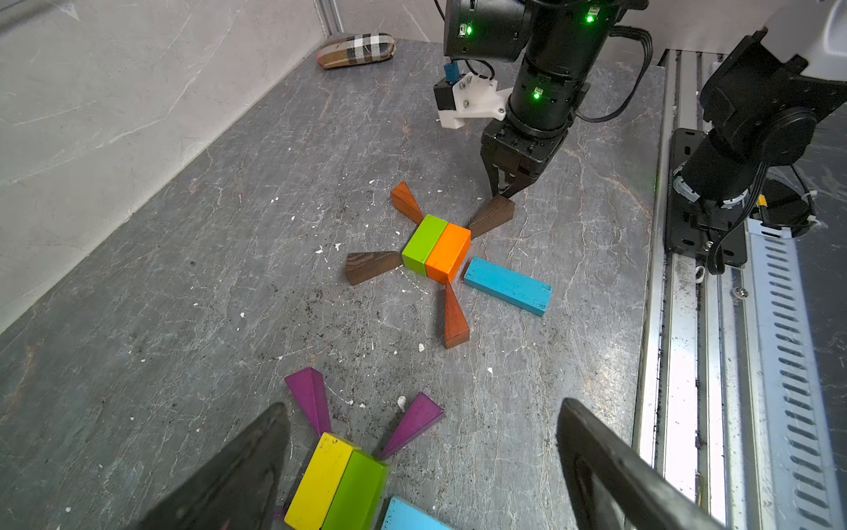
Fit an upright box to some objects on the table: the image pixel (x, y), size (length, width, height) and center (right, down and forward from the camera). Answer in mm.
- orange block: [443, 264], [63, 32, 28], [31, -9, 342] mm
- green block: [415, 255], [62, 28, 29], [3, -20, 352] mm

